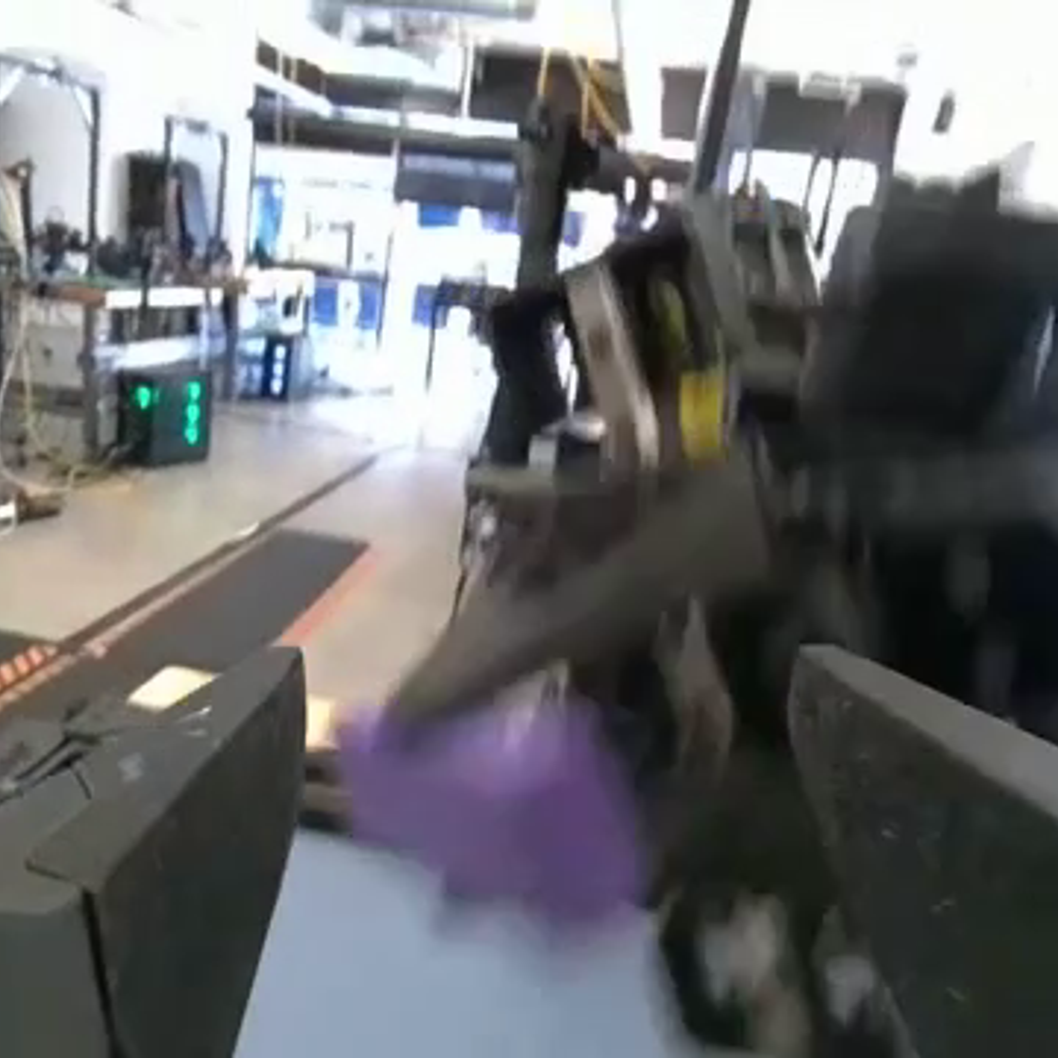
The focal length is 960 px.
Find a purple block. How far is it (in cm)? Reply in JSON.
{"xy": [501, 803], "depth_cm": 14.5}
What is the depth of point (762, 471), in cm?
18.7
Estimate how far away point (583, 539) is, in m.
0.20
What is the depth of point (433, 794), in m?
0.15
